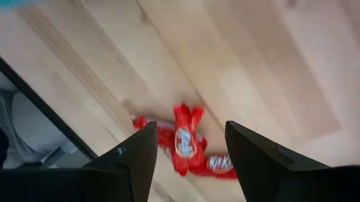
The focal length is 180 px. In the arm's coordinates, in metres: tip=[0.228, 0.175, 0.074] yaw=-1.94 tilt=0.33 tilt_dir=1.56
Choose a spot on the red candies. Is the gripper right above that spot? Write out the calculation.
Red candies: at (185, 144)
Where the gripper would land: (215, 83)
Offset right in the picture ≈ -0.019 m
Offset up in the picture ≈ -0.056 m
Picture right, in the arm's axes = (cos(yaw), sin(yaw)) = (cos(-1.94), sin(-1.94)) = (-0.361, -0.933)
Picture up, in the arm's axes = (-sin(yaw), cos(yaw)) = (0.933, -0.361)
Move = offset right × picture right + offset up × picture up = -0.019 × (-0.361, -0.933) + (-0.056) × (0.933, -0.361) = (-0.045, 0.038) m
Target = tip + move = (0.228, 0.175) + (-0.045, 0.038) = (0.183, 0.213) m
Distance to move = √((-0.045)² + 0.038²) = 0.059 m
Lined up (within 0.02 m)? 0.059 ≥ 0.02, so no
